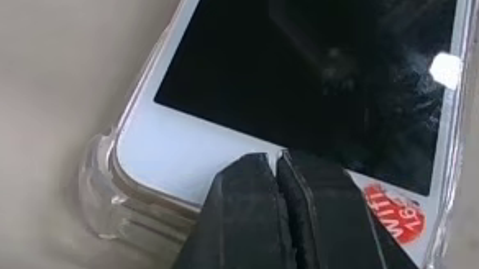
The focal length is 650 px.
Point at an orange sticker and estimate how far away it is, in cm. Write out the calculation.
Pixel: (401, 214)
Edge pixels: (373, 184), (419, 236)
Apparent size = √((419 - 373)² + (236 - 184)²) = 69 px
True size ≈ 1.1 cm
Distance from the camera = focal length · true size / apparent size = 650 · 1.1 / 69 = 10.4 cm
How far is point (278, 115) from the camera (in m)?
0.111
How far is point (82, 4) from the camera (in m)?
0.140
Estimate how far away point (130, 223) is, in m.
0.106
